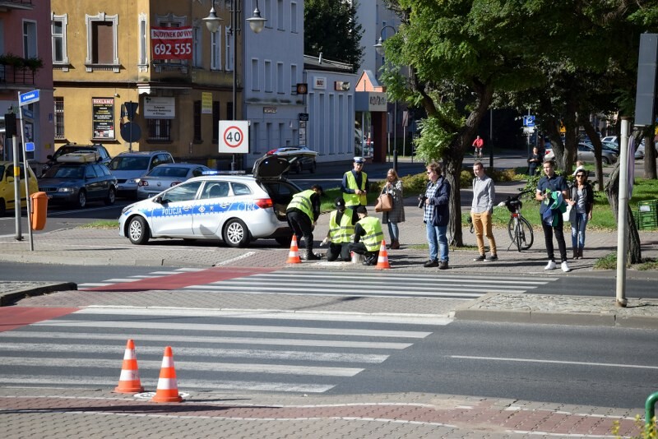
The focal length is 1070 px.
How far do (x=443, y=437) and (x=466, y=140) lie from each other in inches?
605

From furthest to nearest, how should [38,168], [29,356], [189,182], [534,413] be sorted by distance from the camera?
[38,168] → [189,182] → [29,356] → [534,413]

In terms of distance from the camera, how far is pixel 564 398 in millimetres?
9531

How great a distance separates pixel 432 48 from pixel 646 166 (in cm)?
3096

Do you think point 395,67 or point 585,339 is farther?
point 395,67

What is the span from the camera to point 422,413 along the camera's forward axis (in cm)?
856

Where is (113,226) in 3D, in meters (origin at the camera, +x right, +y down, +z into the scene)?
(-5.97, 0.19, 29.73)

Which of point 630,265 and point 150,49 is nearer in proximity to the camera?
point 630,265

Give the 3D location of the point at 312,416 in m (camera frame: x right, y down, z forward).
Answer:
(-0.13, 1.57, 8.55)

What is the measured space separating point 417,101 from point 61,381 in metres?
13.4

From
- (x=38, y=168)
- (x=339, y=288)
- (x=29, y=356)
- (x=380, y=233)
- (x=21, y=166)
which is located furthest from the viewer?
(x=38, y=168)

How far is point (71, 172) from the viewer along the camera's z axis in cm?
3850

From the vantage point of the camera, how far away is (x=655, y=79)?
1366cm

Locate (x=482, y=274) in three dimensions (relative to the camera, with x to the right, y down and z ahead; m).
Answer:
(2.87, 1.02, 20.06)

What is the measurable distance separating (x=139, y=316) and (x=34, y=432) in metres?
6.70

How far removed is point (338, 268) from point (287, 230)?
11.4ft

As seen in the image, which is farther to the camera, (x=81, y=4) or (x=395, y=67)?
(x=81, y=4)

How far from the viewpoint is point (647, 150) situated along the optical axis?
158ft

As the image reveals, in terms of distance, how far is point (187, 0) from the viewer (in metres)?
57.9

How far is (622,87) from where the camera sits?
69.9 feet

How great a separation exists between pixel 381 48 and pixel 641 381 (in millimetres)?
17662

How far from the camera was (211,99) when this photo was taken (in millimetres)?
61281

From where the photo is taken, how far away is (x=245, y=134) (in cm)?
2789
